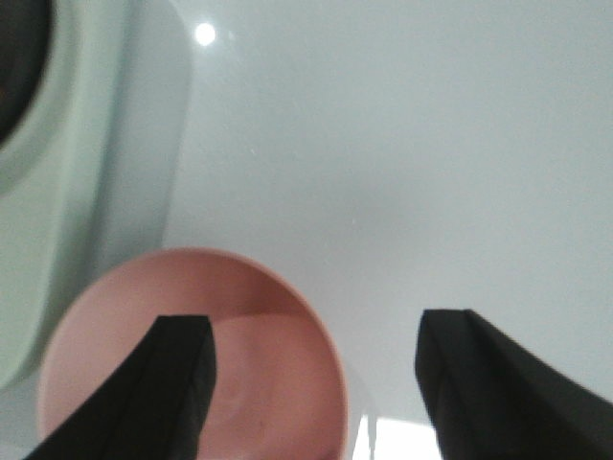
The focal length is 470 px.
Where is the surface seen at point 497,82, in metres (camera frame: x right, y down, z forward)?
(0.106, -0.075, 0.261)

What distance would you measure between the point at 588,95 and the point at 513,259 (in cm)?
9.8

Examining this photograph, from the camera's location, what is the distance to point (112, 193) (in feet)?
0.855

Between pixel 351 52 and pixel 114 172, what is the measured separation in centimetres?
14.8

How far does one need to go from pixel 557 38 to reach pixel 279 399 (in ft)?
0.797

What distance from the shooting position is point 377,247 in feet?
0.839

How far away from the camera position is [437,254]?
25.4 centimetres

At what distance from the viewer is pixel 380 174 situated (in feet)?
0.851

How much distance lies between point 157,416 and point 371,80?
8.89 inches

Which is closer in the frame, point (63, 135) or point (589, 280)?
point (63, 135)

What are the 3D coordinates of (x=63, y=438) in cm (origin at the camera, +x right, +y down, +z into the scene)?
(-3.6, 3.3, 7.2)

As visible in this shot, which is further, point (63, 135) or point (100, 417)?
point (63, 135)

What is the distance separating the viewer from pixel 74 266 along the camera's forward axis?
8.91 inches

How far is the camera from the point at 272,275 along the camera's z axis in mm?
214

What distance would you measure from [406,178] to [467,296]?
7.1cm

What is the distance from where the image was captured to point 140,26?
27.4 cm

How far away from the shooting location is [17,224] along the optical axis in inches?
8.15

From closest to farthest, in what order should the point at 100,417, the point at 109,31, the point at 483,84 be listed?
1. the point at 100,417
2. the point at 109,31
3. the point at 483,84

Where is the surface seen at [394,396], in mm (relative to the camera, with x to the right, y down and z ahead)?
(47, 93, 248)

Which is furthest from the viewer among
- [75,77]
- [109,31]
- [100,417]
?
[109,31]

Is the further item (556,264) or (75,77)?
(556,264)

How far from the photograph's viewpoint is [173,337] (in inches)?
3.82

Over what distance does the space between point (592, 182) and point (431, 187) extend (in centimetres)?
8.4
